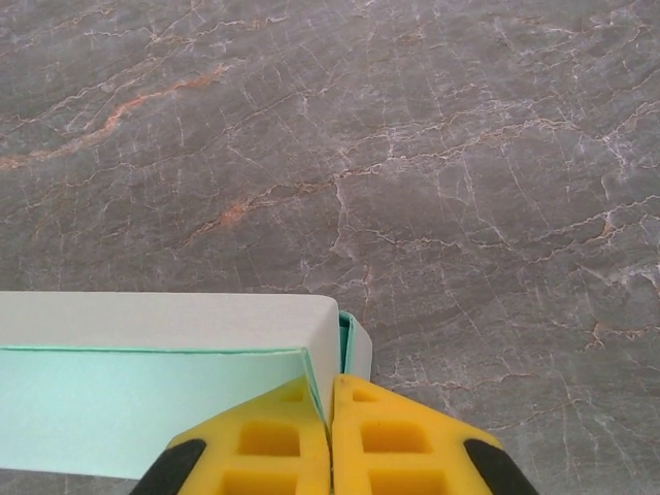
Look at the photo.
**Work out how far the point at column 374, row 35 is from the camera's viewpoint. Answer in centimeters.**
The point at column 374, row 35 is at a depth of 25.5 cm.

**how far is the point at column 97, row 382 from the box @ column 155, row 392 in real life
Answer in centimeters.**
The straight-line distance between the box @ column 155, row 392 and the point at column 97, row 382 is 1.4 cm.

**Distance of the point at column 598, row 27 from the lens? Answer in centimeters.**
The point at column 598, row 27 lies at roughly 23.5 cm from the camera.

**Out of the point at column 68, row 113 and the box @ column 155, row 392, which one is the farther away?**
Between the point at column 68, row 113 and the box @ column 155, row 392, the greater distance from the camera belongs to the point at column 68, row 113.

**What is the true 3D distance from the point at column 68, row 113 to the point at column 25, row 62? Answer in centimeters.**
The straight-line distance between the point at column 68, row 113 and the point at column 25, row 62 is 6.5 cm.

